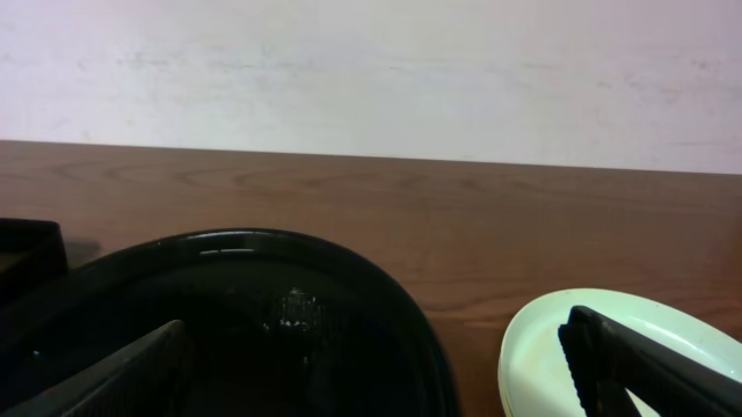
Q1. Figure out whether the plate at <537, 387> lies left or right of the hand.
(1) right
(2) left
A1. (1)

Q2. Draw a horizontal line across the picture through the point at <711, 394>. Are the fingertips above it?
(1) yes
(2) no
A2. (1)

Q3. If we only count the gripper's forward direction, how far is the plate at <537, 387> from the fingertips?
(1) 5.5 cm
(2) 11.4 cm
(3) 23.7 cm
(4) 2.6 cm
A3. (2)

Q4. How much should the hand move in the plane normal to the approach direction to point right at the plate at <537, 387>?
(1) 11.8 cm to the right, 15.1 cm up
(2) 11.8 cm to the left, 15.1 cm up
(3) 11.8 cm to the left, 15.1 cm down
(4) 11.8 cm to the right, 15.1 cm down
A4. (4)

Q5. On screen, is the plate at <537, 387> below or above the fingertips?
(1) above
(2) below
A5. (2)

